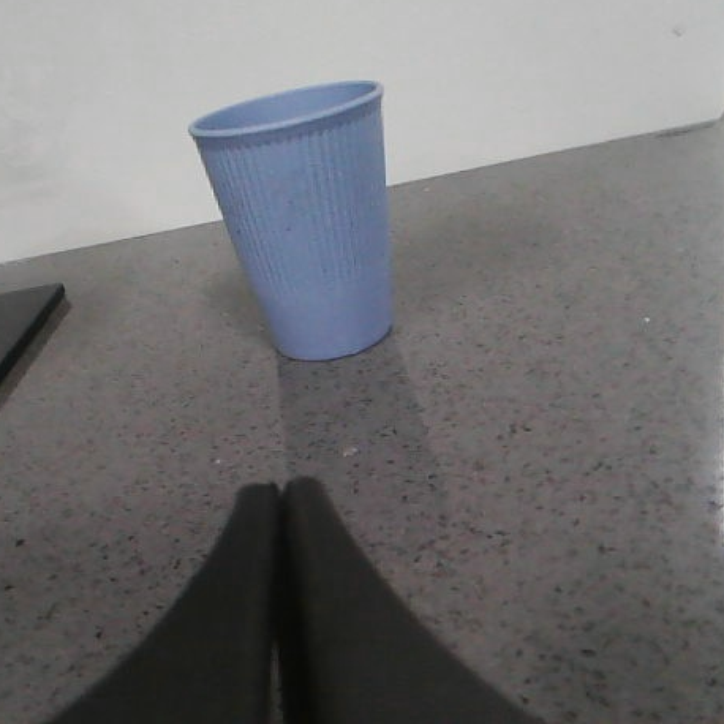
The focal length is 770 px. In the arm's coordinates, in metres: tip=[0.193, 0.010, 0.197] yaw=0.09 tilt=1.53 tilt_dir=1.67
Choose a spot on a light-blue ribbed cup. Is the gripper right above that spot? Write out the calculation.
Light-blue ribbed cup: at (302, 220)
Spot straight below the gripper: below the picture
Offset right in the picture ≈ 0.008 m
Offset up in the picture ≈ 0.196 m
Picture right, in the arm's axes = (cos(yaw), sin(yaw)) = (cos(0.09), sin(0.09)) = (0.996, 0.090)
Picture up, in the arm's axes = (-sin(yaw), cos(yaw)) = (-0.090, 0.996)
Move = offset right * picture right + offset up * picture up = 0.008 * (0.996, 0.090) + 0.196 * (-0.090, 0.996) = (-0.010, 0.196) m
Target = tip + move = (0.193, 0.010) + (-0.010, 0.196) = (0.183, 0.206) m
Distance to move = sqrt((-0.010)^2 + 0.196^2) = 0.196 m
Lined up (within 0.02 m)? 0.196 >= 0.02, so no
